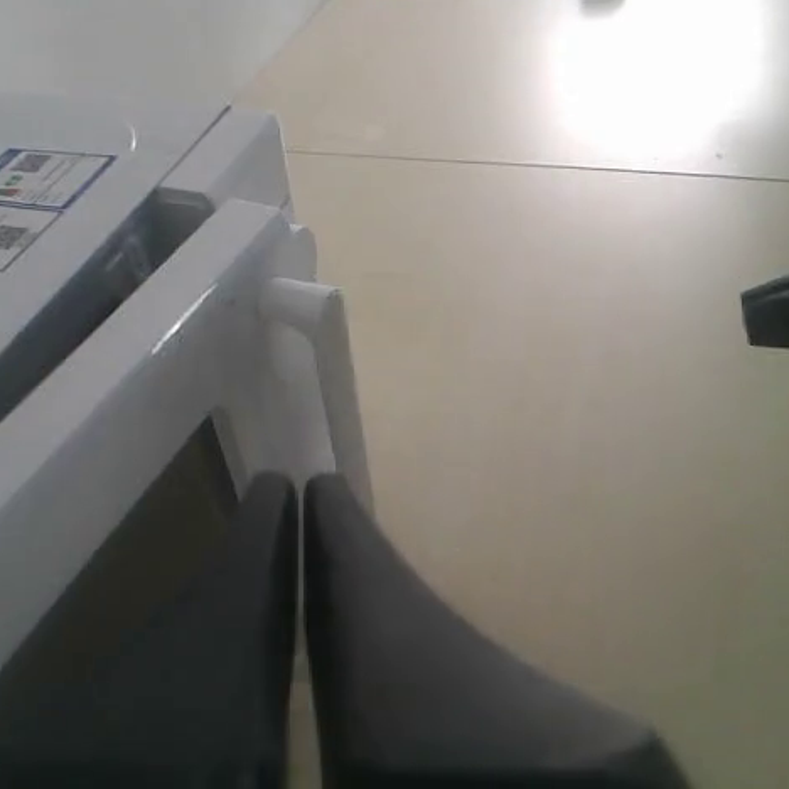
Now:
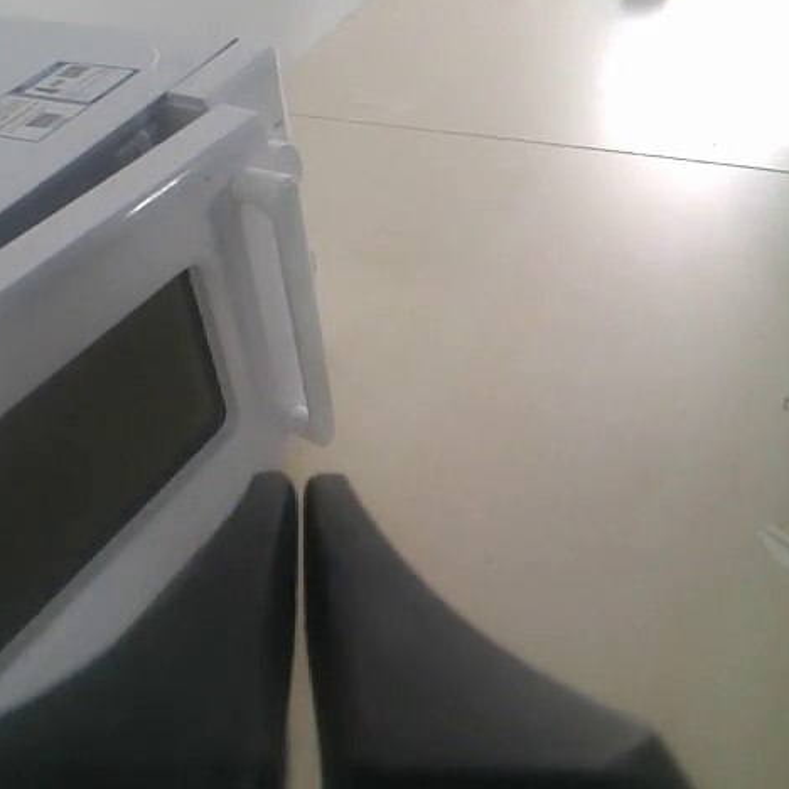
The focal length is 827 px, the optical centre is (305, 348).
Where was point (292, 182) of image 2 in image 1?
[335, 296]
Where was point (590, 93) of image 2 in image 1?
[566, 105]
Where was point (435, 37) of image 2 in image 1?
[386, 53]
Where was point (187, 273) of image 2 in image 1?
[210, 420]
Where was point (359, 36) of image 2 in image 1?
[304, 56]
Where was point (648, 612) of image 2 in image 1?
[781, 741]
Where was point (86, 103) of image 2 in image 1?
[57, 209]
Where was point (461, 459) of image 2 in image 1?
[522, 561]
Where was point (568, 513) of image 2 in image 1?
[662, 620]
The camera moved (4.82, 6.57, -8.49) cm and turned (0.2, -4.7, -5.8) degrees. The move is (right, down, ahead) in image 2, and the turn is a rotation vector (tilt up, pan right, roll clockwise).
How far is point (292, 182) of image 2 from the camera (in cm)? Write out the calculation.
Match in image 1: (335, 296)
Lens distortion: small
Without the rotation = (335, 296) rotated by (-0.2, 4.7, 5.8) degrees = (408, 305)
Parallax in y = 305 - 182 = 123 px
Pixels from centre = 305 - 348 = -43 px
Depth = (focal length * move down - pixels from centre * move ahead) / parallax = (827 * 6.57 - (-43) * (-8.49)) / 123 = (5433.39 - 365.07) / 123 = 5068.32 / 123 = 41.2 cm
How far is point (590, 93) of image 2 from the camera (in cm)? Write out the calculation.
Match in image 1: (566, 105)
Lens distortion: small
Without the rotation = (566, 105) rotated by (-0.2, 4.7, 5.8) degrees = (666, 133)
Parallax in x = 666 - 590 = 76 px
Pixels from centre = 666 - 305 = 361 px
Depth = (focal length * move right - pixels from centre * move ahead) / parallax = (827 * 4.82 - 361 * (-8.49)) / 76 = (3986.14 - (-3064.89)) / 76 = 7051.03 / 76 = 92.8 cm
